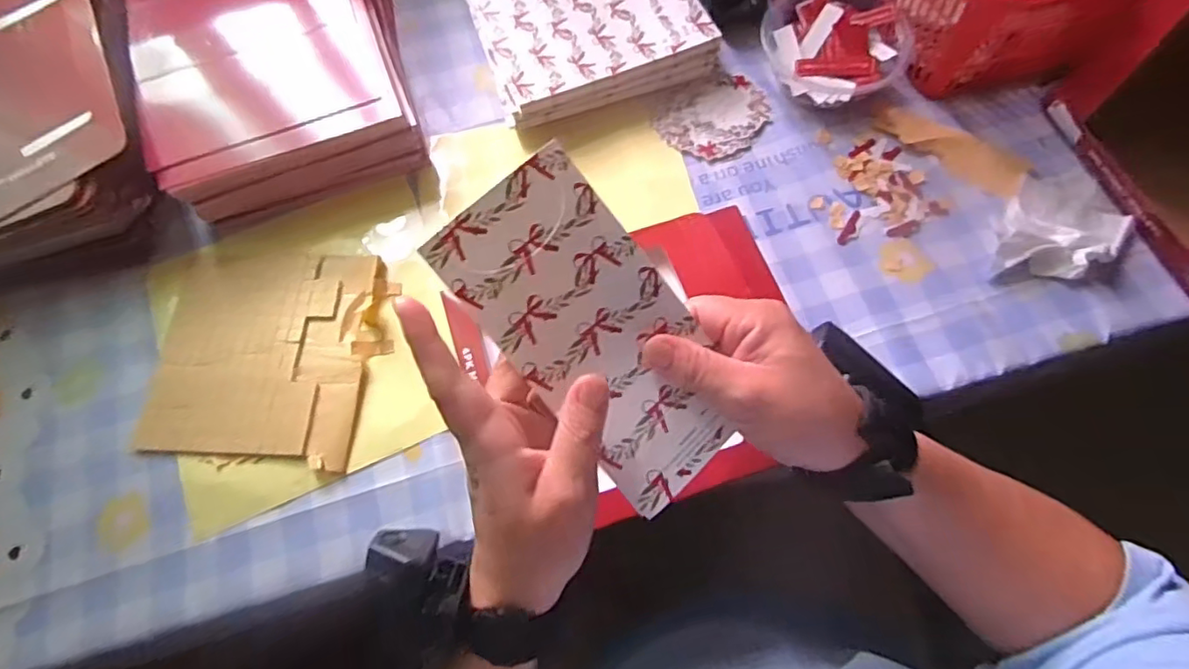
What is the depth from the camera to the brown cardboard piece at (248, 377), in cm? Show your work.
Edge pixels: (161, 347), (393, 347)
Actual size across the view ≈ 16.9 cm
Size in pixels = 393 − 161 = 232 px
Focal length ≈ 590 px
Depth = focal length × actual size ÷ size in pixels = 590 × 16.9 ÷ 232 = 43.0 cm
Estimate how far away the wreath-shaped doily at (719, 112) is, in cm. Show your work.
Edge pixels: (679, 151), (750, 80)
Actual size across the view ≈ 8.3 cm
Size in pixels = √((750 − 679)² + (151 − 80)²) = 100 px
Depth = focal length × actual size ÷ size in pixels = 590 × 8.3 ÷ 100 = 49.0 cm
